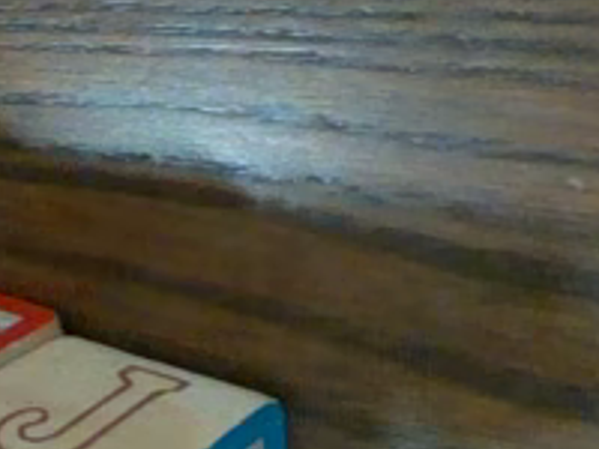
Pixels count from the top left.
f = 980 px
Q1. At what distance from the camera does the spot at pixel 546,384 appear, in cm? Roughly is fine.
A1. 8

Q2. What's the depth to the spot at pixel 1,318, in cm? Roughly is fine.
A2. 11

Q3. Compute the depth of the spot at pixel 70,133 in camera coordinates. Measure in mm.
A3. 105

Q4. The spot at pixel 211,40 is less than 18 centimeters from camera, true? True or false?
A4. True.

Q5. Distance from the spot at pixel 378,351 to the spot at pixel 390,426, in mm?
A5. 8

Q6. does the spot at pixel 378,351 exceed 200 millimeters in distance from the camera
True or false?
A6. False.

